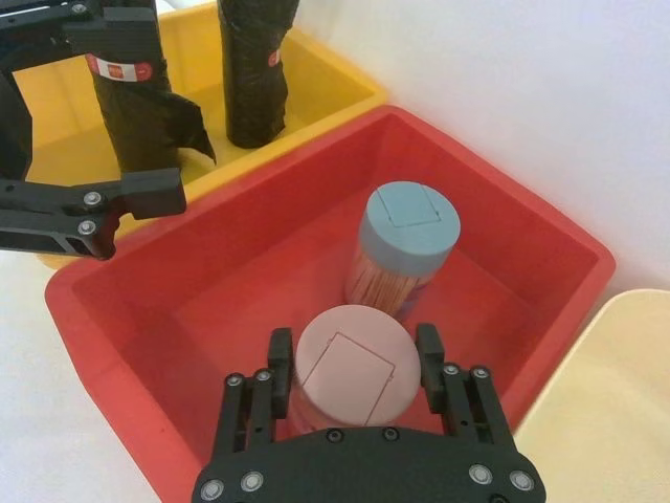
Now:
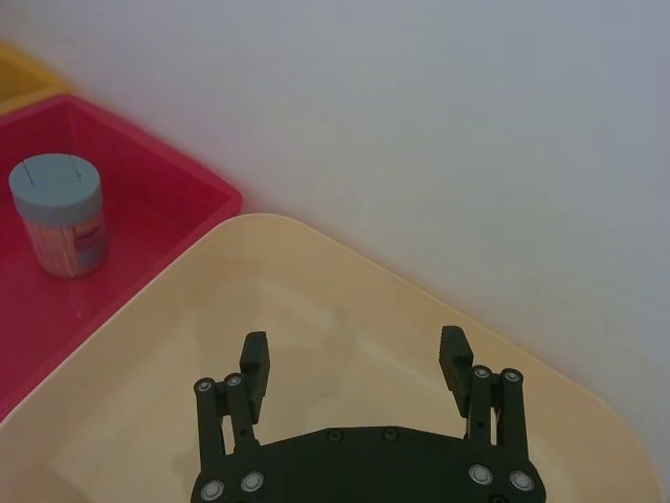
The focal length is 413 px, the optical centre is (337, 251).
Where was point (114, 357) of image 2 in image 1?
hidden
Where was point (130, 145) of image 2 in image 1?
[462, 171]
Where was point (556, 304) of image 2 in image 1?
out of view
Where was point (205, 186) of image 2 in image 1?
[563, 235]
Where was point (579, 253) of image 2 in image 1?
out of view
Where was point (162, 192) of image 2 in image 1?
[484, 231]
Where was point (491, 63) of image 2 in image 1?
out of view
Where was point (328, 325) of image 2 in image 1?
out of view
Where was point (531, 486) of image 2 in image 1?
on the gripper
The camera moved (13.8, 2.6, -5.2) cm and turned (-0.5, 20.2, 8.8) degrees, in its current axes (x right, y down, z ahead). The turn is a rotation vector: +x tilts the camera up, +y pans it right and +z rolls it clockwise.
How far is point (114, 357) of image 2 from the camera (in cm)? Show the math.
Same point in image 1: hidden, so can't triangulate
Estimated depth ≈ 23.0 cm
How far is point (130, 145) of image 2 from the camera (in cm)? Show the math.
Same point in image 1: (462, 171)
Lens distortion: small
Corrected for the turn = (462, 171) rotated by (0.5, -20.2, -8.8) degrees = (300, 164)
Parallax in x = 300 − 130 = 170 px
Pixels from centre = 300 − 337 = -37 px
Depth = (focal length × move right − pixels from centre × move ahead) ÷ parallax = (413 × 13.8 − (-37) × (-5.2)) ÷ 170 = (5699.4 − 192.4) ÷ 170 = 5507 ÷ 170 = 32.4 cm
